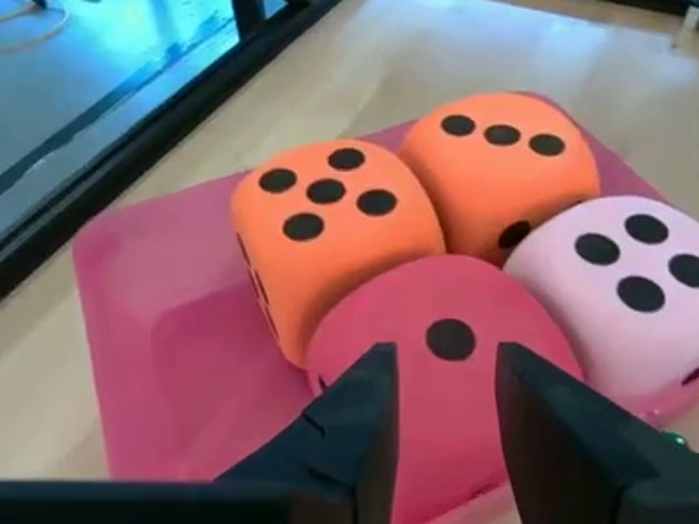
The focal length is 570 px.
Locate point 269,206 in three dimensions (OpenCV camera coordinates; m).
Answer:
(-0.033, -0.024, 0.248)

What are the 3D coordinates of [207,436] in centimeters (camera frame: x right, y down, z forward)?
(-6.6, 8.1, 27.1)

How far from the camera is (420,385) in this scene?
0.19 metres

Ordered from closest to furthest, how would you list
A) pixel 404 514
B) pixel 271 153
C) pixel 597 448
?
pixel 597 448 < pixel 404 514 < pixel 271 153

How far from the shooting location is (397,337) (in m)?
0.20

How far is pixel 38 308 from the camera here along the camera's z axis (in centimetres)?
33.7

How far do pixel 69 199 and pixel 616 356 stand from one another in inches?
13.15

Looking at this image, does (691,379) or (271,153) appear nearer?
(691,379)

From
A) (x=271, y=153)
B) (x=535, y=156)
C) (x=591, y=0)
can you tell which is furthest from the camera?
(x=591, y=0)

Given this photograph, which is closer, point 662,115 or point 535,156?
point 535,156

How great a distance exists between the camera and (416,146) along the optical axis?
0.27m

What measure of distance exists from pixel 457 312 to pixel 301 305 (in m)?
0.06

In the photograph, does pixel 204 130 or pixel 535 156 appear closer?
pixel 535 156

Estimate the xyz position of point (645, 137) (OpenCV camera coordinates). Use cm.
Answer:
(22.4, -9.5, 41.8)

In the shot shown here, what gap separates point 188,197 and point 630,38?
17.93 inches

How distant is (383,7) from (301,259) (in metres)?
0.45

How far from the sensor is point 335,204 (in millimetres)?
244

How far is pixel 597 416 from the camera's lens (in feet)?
0.23

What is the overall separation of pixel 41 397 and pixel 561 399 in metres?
0.29

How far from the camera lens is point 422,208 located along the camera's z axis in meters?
0.24

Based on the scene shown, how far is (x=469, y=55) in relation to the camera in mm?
513

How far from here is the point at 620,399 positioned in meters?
0.20

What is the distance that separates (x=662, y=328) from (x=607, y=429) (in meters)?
0.16
